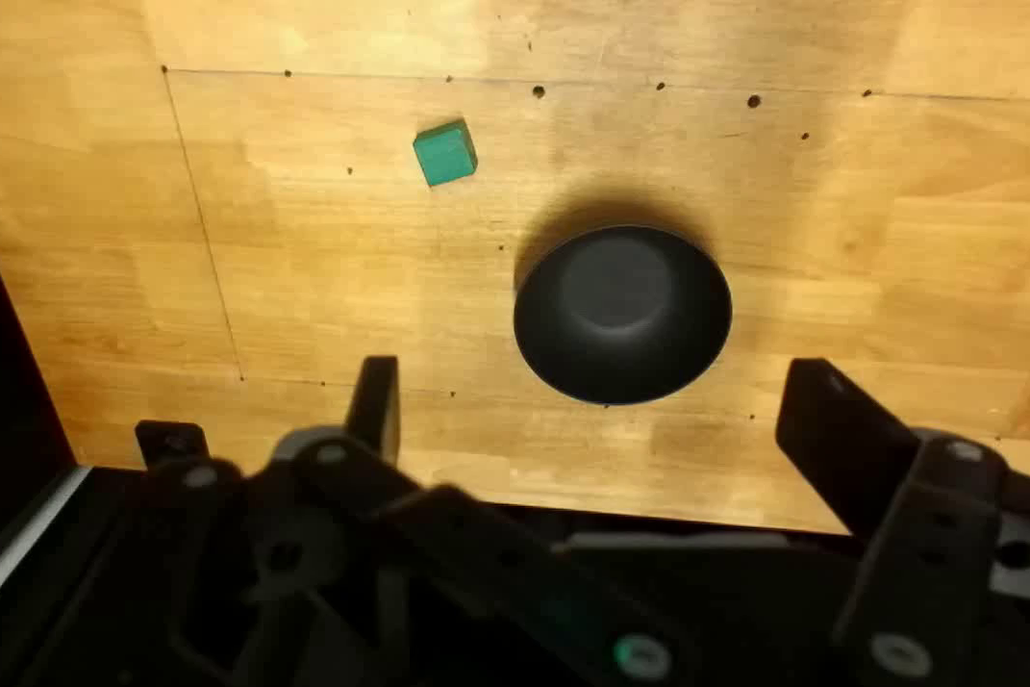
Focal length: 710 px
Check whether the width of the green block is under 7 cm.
yes
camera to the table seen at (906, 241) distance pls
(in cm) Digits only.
46.7
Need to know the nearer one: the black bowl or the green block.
green block
